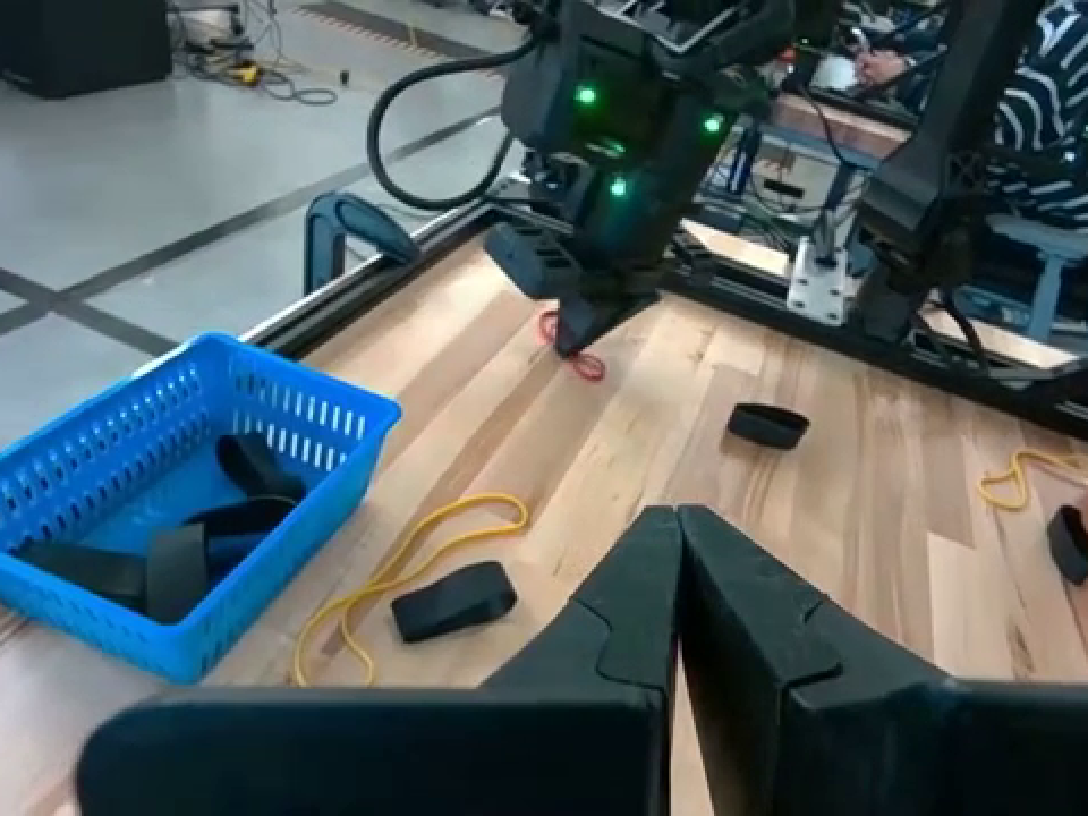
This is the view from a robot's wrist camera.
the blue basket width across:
14.7 centimetres
